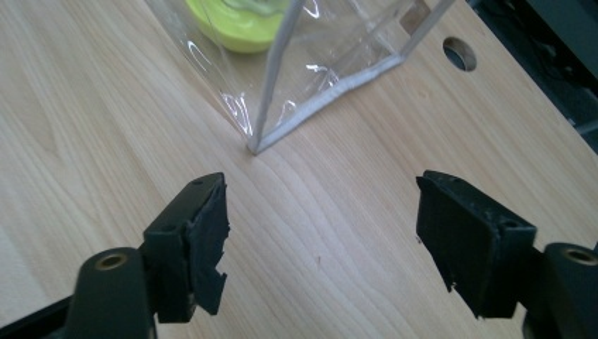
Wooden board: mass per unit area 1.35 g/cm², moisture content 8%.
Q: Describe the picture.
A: Two black gripper fingers reach over a light wooden surface toward a clear plastic bag with grey edging and a yellow-green object inside.
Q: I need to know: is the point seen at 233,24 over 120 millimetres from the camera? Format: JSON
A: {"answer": true}
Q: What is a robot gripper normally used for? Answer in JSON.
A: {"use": "grasping and holding objects"}
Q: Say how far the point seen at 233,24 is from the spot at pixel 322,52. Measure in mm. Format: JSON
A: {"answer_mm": 98}
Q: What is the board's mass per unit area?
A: The board's mass per unit area is 1.35 g/cm².
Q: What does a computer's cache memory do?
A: Cache memory keeps frequently used data close to the processor so it can be accessed quickly.
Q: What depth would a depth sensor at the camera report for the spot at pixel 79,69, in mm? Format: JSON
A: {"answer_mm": 212}
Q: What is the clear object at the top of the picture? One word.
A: Bag
